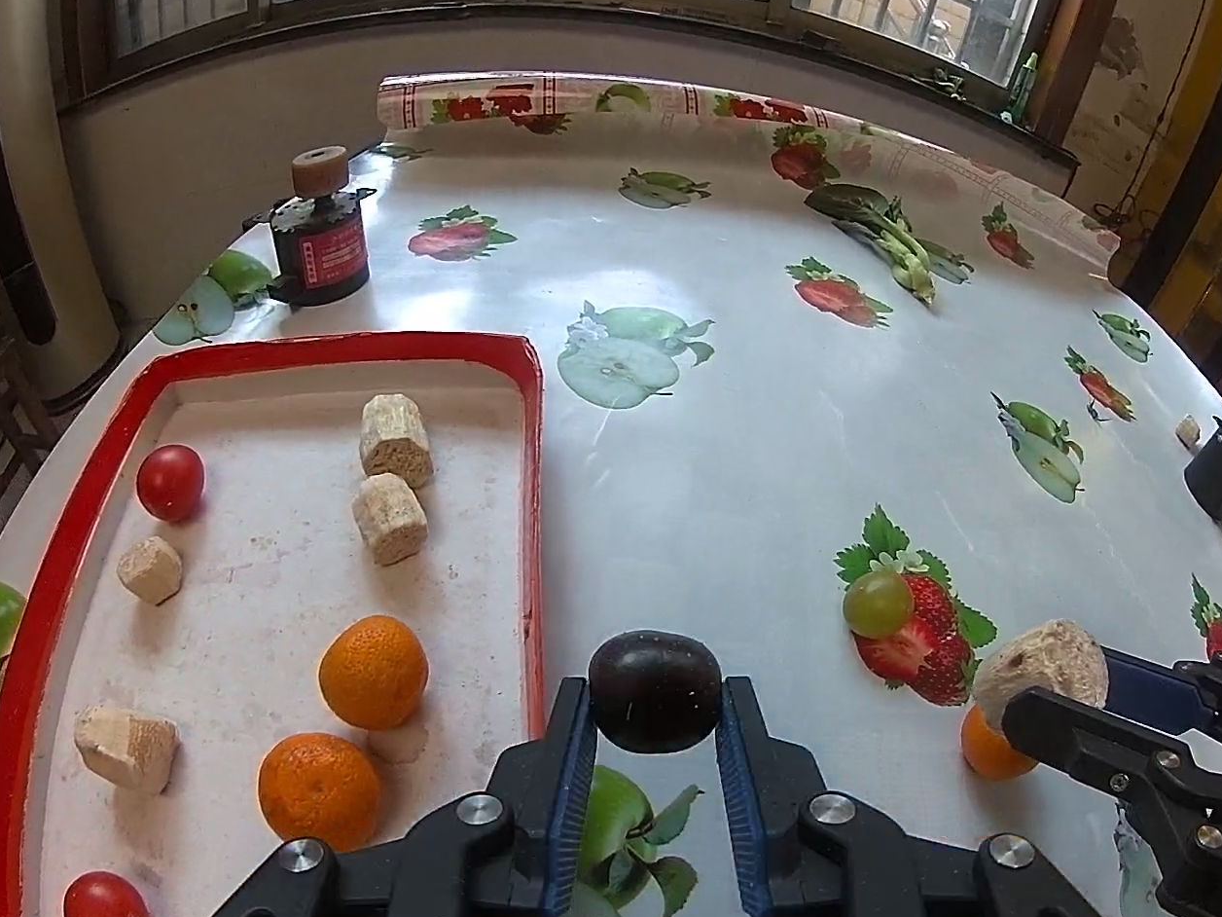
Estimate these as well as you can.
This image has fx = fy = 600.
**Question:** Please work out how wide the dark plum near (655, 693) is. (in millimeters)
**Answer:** 26 millimetres

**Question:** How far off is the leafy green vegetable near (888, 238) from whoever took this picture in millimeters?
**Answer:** 437 millimetres

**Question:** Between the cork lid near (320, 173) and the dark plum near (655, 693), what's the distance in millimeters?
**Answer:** 322 millimetres

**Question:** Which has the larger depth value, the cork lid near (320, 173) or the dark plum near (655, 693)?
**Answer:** the cork lid

